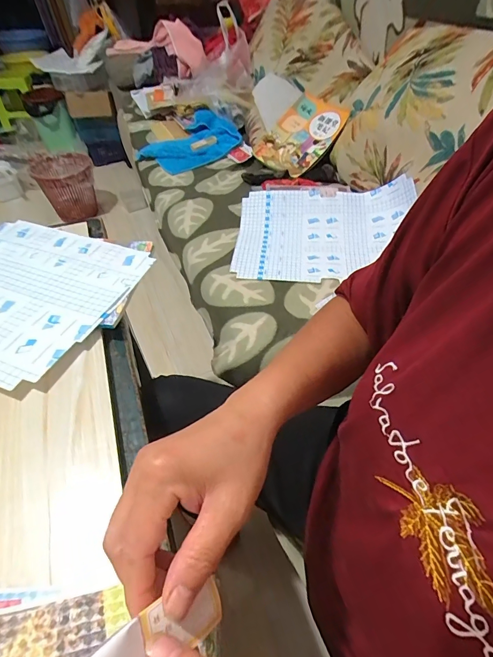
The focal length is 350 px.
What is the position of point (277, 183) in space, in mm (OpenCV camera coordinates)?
(84, -394, 957)

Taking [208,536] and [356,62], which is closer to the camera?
[208,536]

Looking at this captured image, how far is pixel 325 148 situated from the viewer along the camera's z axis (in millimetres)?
1042

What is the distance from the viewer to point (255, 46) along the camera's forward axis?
4.299 ft

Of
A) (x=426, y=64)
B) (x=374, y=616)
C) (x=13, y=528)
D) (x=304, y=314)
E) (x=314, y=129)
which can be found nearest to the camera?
(x=374, y=616)

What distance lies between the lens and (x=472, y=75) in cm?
71.6

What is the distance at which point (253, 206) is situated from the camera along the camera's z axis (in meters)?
0.89

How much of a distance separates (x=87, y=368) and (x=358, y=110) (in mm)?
963

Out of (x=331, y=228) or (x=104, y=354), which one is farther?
(x=331, y=228)

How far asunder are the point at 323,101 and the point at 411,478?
119.9 cm

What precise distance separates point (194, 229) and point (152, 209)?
0.28 m

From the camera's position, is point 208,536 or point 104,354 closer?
point 208,536

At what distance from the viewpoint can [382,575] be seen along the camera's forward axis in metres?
0.22

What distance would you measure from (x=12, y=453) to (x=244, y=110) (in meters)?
1.28

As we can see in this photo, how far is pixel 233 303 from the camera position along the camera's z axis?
0.71 meters

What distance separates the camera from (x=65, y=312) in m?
0.46

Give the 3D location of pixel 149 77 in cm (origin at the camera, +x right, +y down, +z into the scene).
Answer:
(-40.8, -105.8, 148.4)

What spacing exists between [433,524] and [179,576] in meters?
0.14

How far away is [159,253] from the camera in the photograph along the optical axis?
5.572ft

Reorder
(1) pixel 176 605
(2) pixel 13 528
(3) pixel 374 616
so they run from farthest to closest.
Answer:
1. (2) pixel 13 528
2. (3) pixel 374 616
3. (1) pixel 176 605

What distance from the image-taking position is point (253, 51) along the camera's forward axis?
1309 mm

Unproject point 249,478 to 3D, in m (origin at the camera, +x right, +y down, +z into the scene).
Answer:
(0.002, 0.086, 0.202)

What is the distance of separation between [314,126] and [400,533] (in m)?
1.14
